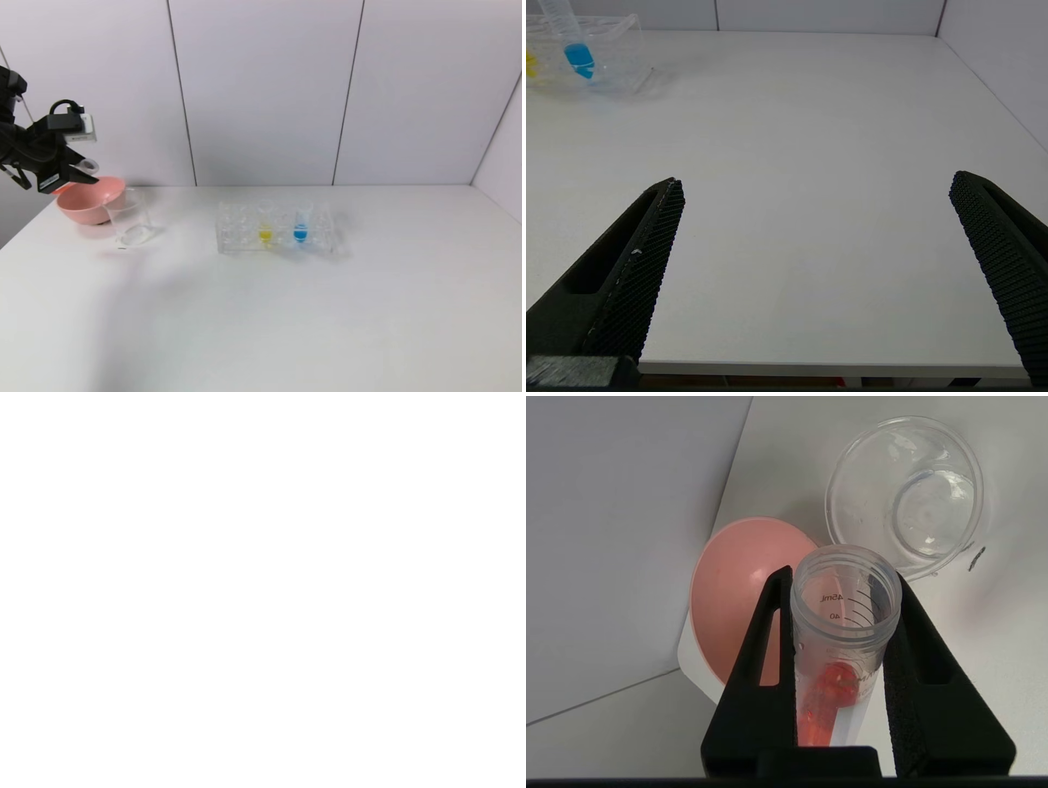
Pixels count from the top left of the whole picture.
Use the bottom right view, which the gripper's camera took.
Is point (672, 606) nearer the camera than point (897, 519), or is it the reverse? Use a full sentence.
In the comparison between point (672, 606) and point (897, 519), the closer to the camera is point (897, 519).
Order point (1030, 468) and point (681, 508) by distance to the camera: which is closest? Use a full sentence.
Looking at point (1030, 468) and point (681, 508), the camera sits closer to point (1030, 468).
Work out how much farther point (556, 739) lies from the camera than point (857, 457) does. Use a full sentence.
Depth-wise, point (556, 739) exceeds point (857, 457) by 0.173 m.
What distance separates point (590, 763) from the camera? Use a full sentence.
The depth of point (590, 763) is 0.423 m.
